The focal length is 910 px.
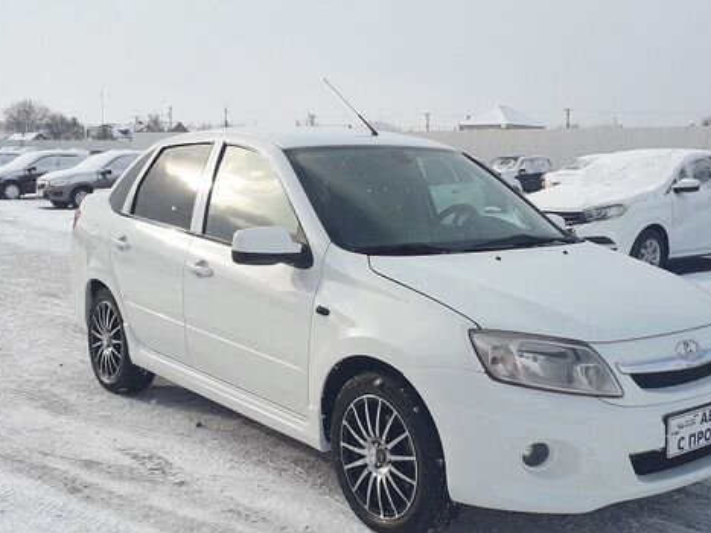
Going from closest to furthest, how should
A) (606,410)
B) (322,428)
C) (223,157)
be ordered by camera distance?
(606,410) < (322,428) < (223,157)

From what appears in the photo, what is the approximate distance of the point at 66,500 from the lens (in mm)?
4376

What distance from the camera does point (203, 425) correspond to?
17.9 feet

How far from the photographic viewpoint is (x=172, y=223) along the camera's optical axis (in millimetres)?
5339

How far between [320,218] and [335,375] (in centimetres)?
79

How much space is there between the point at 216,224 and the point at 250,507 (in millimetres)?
1548

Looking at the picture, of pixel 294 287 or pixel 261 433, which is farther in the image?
pixel 261 433

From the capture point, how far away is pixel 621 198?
11047 mm

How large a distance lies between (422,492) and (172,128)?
69.9 meters

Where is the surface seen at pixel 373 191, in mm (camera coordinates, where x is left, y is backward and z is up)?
(-96, -4682, 387)

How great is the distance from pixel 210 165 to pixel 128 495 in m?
1.89

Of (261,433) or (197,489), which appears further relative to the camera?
(261,433)

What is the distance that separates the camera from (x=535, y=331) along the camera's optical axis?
3503mm

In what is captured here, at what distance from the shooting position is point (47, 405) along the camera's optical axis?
19.5 feet

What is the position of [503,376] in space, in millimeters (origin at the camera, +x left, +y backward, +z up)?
(-566, -3443, -423)

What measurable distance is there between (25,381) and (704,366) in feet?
15.5

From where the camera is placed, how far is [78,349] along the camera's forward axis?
7.53m

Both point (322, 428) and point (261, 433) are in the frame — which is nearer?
point (322, 428)

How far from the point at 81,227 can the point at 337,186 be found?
2.55 metres

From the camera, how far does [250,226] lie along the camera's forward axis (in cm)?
472

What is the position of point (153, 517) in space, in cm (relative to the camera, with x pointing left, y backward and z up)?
(92, -418, -114)

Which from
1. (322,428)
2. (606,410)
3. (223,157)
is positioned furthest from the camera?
(223,157)

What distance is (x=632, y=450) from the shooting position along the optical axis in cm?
340
